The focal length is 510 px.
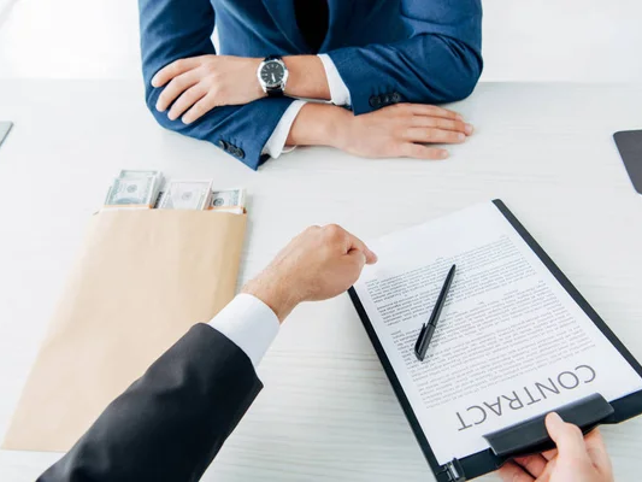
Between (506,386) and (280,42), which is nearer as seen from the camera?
(506,386)

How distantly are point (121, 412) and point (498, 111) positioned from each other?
32.5 inches

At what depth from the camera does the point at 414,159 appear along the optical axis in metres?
0.92

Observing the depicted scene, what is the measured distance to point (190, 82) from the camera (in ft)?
3.19

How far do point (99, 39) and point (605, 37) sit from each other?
231cm

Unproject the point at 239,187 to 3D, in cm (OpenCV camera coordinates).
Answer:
(-14, -9, 90)

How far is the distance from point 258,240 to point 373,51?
0.44 meters

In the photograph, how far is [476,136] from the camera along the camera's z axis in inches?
37.1

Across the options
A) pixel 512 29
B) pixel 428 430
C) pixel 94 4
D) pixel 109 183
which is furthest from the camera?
pixel 94 4

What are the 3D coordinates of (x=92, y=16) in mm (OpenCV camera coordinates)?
(-1191, -1169, 2652)

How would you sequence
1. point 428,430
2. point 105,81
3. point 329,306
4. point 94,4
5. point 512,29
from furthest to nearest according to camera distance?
1. point 94,4
2. point 512,29
3. point 105,81
4. point 329,306
5. point 428,430

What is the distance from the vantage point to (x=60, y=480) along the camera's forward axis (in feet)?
1.68

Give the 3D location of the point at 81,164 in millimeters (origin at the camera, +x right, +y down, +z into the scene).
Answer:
(-455, -145, 968)

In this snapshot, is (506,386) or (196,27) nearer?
(506,386)

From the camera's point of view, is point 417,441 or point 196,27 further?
point 196,27

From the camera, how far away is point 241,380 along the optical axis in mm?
584

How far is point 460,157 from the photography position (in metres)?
0.91

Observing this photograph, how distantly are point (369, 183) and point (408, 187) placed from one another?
7cm

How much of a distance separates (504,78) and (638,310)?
161 cm

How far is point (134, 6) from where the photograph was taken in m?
2.68

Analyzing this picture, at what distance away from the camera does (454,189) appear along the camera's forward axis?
0.86 meters

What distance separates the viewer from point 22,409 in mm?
653

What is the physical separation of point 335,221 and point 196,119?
1.14 feet
